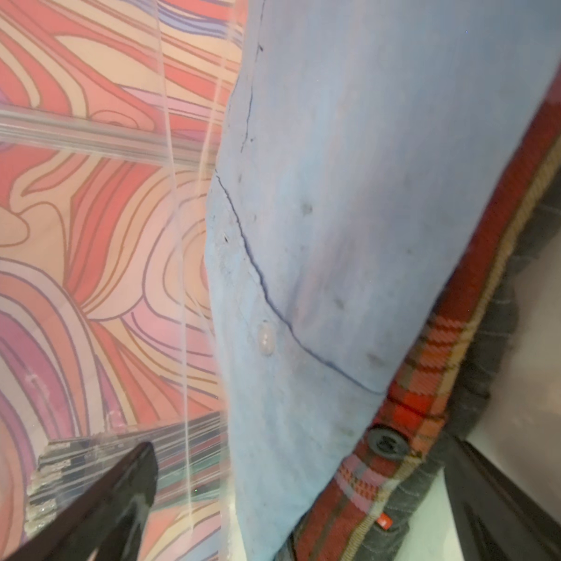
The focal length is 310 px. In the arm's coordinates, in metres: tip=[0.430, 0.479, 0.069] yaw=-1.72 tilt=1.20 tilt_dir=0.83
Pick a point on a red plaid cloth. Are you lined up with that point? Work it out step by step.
Red plaid cloth: pixel (328, 536)
Spot straight below the gripper: (337, 453)
Gap right in the image ≈ -0.020 m
Gap up in the image ≈ -0.036 m
Image right, in the arm's axes = (cos(yaw), sin(yaw)) = (cos(-1.72), sin(-1.72)) = (-0.149, -0.989)
Image up, in the arm's axes = (-sin(yaw), cos(yaw)) = (0.989, -0.149)
Move = gap right × image right + gap up × image up = -0.020 × (-0.149, -0.989) + (-0.036) × (0.989, -0.149) = (-0.033, 0.025) m
New position = tip + move = (0.430, 0.479) + (-0.033, 0.025) = (0.397, 0.504) m
Length of the move = √((-0.033)² + 0.025²) = 0.041 m
Lined up (within 0.02 m)? 0.041 ≥ 0.02, so no
